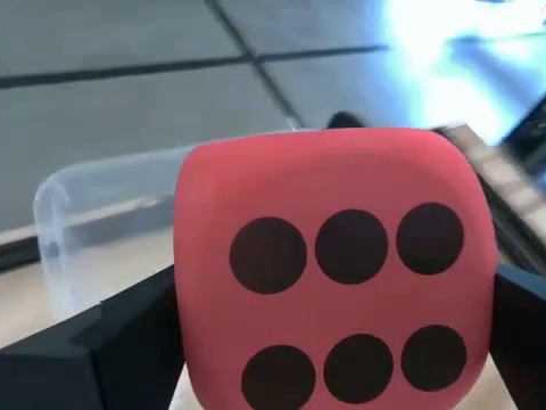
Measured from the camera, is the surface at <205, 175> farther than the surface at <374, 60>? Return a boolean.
False
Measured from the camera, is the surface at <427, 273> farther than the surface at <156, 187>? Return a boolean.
False
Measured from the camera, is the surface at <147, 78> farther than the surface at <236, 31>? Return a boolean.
False
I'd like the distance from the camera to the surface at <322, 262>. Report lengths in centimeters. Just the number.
7.8
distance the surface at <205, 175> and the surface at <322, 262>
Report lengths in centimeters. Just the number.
3.0
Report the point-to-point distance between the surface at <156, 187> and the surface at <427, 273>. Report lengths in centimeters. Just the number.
42.5
